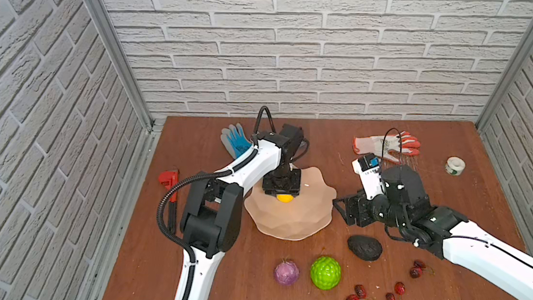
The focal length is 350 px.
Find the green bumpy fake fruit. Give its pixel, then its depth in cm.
(325, 272), 83.2 cm
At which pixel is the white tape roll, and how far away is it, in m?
(454, 165), 1.101 m
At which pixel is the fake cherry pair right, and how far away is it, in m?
(418, 266), 0.896 m
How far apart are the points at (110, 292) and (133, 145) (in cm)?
50.6
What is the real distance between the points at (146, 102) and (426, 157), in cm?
97.2
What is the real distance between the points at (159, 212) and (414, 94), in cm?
95.2
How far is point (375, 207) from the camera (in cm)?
71.9
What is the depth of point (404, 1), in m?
0.95
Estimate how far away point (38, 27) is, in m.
0.74
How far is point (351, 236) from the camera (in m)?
0.96
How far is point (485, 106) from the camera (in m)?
1.23
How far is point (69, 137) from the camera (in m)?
0.84
